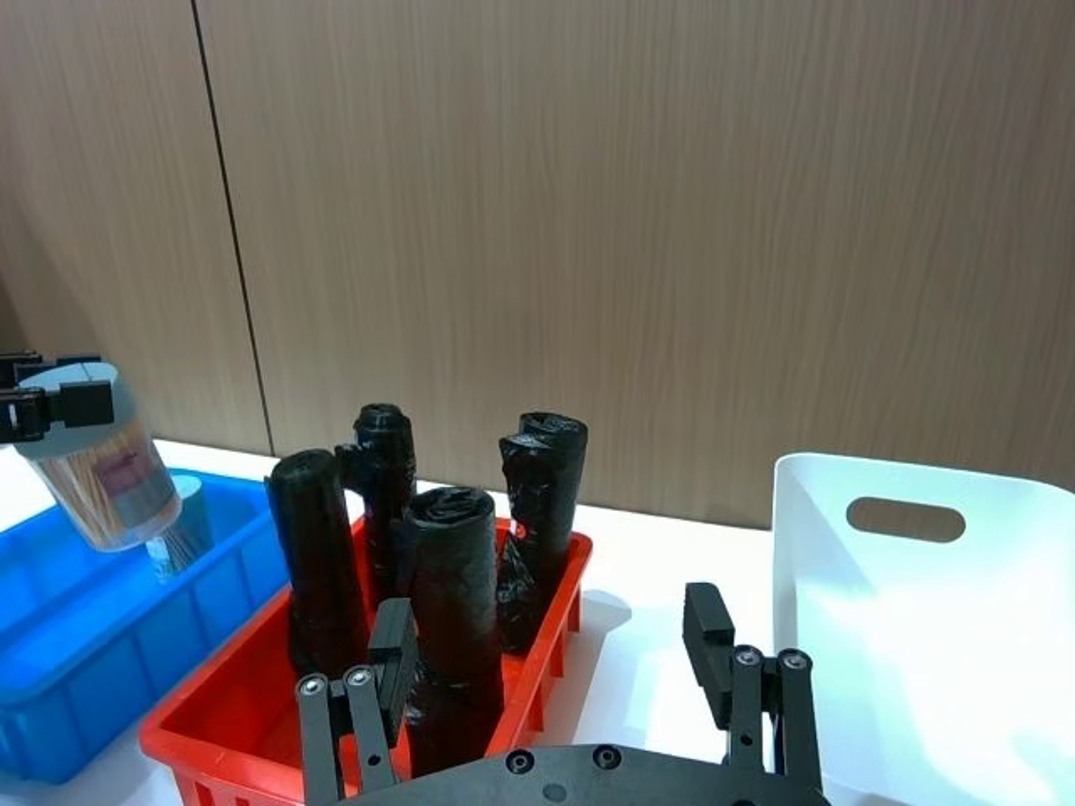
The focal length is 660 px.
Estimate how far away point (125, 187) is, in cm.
69.3
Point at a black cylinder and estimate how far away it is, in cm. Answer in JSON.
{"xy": [326, 630], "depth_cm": 39.3}
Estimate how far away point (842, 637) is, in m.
0.481
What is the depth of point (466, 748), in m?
0.358
